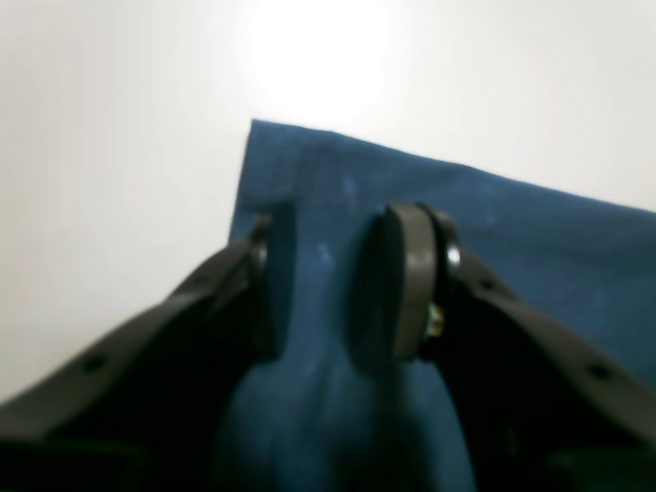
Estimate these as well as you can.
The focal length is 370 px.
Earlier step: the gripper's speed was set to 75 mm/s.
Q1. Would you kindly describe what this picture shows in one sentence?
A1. A dark two-fingered gripper, blurred in the foreground, is held over a piece of dark blue fabric lying on a pale, plain surface.

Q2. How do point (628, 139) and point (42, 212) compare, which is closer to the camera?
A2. point (42, 212)

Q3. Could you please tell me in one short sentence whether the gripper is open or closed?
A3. The gripper is open.

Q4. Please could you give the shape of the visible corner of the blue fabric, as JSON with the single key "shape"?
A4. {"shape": "roughly right-angled"}

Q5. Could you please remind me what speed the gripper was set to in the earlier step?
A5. 75 mm/s

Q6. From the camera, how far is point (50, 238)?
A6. approx. 11.8 cm

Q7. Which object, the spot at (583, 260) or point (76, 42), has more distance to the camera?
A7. the spot at (583, 260)

